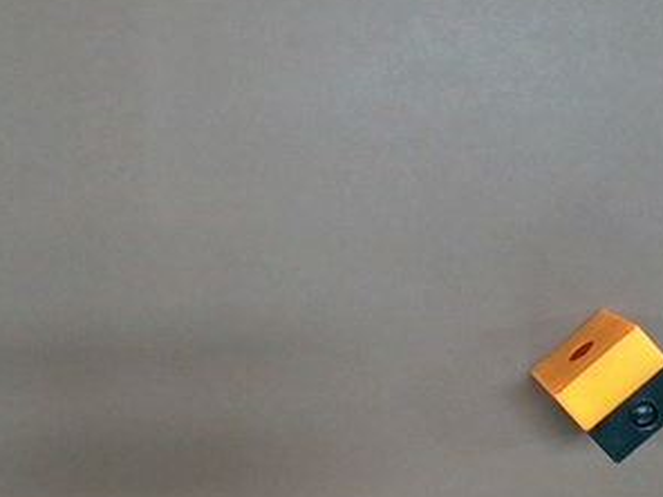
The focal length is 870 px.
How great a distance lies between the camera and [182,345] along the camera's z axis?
0.641 m

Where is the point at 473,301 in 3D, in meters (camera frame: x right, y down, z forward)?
(0.104, 0.039, 0.638)

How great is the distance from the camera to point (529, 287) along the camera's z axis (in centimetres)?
63.7

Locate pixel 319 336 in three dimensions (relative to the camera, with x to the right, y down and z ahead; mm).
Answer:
(-10, 66, 641)

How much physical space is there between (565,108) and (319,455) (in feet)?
1.018

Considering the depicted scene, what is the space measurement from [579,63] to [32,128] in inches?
15.42

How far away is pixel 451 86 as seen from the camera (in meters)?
0.624

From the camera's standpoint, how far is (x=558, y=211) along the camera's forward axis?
63.2 cm

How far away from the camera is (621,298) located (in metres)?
0.638

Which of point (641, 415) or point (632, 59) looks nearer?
point (641, 415)

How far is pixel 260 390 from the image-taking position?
2.115 ft

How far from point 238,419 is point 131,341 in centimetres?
10.0

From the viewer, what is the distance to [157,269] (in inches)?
25.04

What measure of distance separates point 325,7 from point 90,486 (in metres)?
0.397

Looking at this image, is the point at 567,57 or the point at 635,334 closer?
the point at 635,334

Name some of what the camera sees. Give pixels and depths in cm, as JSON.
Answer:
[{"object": "orange block", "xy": [610, 381], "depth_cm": 57.2}]

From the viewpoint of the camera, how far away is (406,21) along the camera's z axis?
0.619 metres
